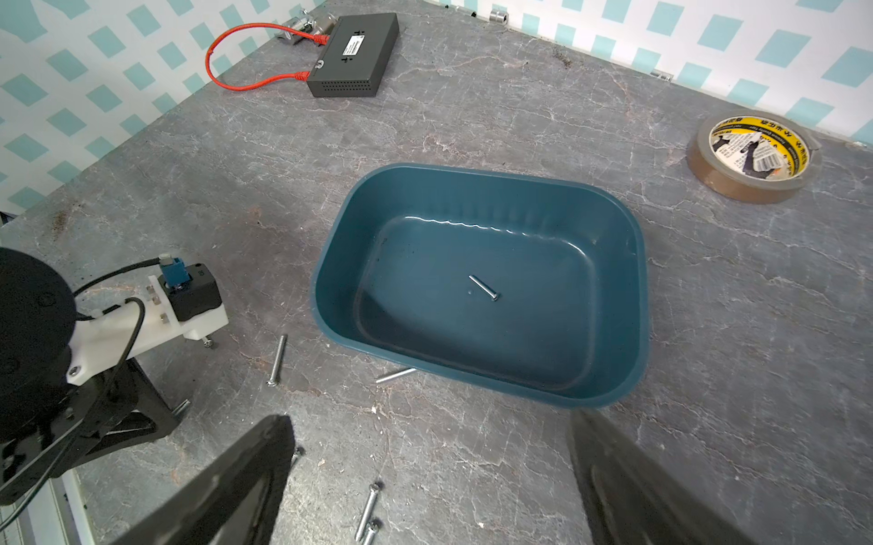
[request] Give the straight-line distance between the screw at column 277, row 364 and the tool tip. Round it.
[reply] approx. 24 cm
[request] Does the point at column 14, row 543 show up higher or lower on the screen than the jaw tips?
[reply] lower
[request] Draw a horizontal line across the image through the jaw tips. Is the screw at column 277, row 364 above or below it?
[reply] above
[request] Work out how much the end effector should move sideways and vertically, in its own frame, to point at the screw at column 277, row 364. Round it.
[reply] left 14 cm, then down 12 cm
